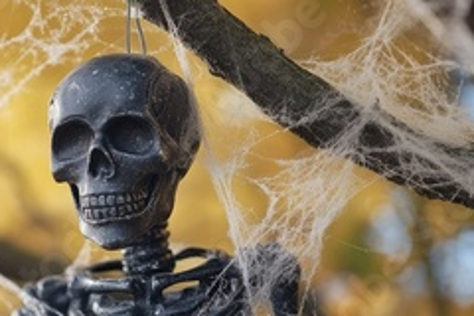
Looking at this photo, what's the depth of the skull, in cm? Tell me briefly. Maybe 67.7 cm.
How far is the skeleton jaw at (x=121, y=212) from where the picture was taken, in cm? Tell me briefly. Maybe 67.4 cm.
Depth-wise, pixel (x=411, y=158) or pixel (x=334, y=8): which comes first? Tell me briefly. The nearer one is pixel (x=411, y=158).
Roughly how far is pixel (x=218, y=32) from pixel (x=60, y=315) in the actual scene, in cm? Tell me briefly. Looks like 15.0 cm.
Compute the depth of pixel (x=218, y=32) in camera coordinates. Use cm. Tell me briefly. Pixel (x=218, y=32) sits about 64.8 cm away.
